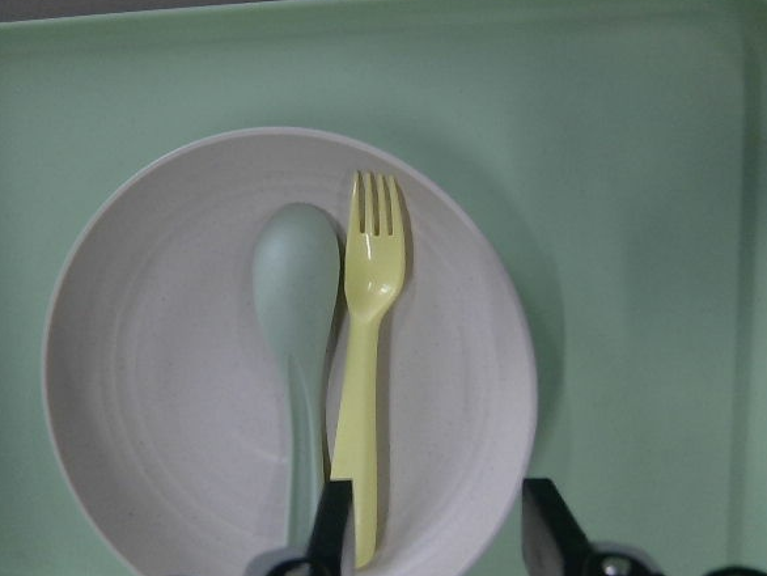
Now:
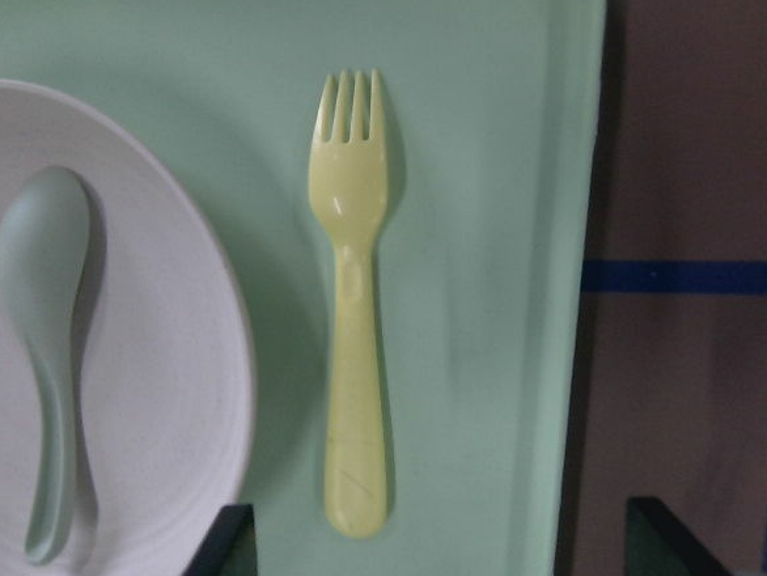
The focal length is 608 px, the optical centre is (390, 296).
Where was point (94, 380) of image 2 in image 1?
[335, 396]
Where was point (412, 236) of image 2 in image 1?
[636, 251]
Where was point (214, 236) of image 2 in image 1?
[493, 255]
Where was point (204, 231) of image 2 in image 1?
[488, 251]
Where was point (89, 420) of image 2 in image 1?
[327, 435]
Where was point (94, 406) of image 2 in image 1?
[334, 421]
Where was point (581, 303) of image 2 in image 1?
out of view
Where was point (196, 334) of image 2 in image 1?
[440, 347]
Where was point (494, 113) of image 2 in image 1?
[704, 148]
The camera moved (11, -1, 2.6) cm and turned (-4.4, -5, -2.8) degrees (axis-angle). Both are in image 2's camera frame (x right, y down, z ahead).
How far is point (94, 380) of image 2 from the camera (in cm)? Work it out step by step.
Same point in image 1: (335, 396)
Lens distortion: small
With the camera's turn undone = (335, 396) rotated by (4.4, 5, 2.8) degrees = (385, 347)
Parallax in x = 385 - 94 = 291 px
Pixels from centre = 385 - 390 = -5 px
Depth = (focal length × move right - pixels from centre × move ahead) / parallax = (608 × 11 - (-5) × 2.6) / 291 = (6688 - (-13)) / 291 = 6701 / 291 = 23.0 cm
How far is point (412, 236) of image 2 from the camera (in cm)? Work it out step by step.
Same point in image 1: (636, 251)
Lens distortion: small
With the camera's turn undone = (636, 251) rotated by (4.4, 5, 2.8) degrees = (706, 215)
Parallax in x = 706 - 412 = 294 px
Pixels from centre = 706 - 390 = 316 px
Depth = (focal length × move right - pixels from centre × move ahead) / parallax = (608 × 11 - 316 × 2.6) / 294 = (6688 - 821.6) / 294 = 5866.4 / 294 = 20.0 cm
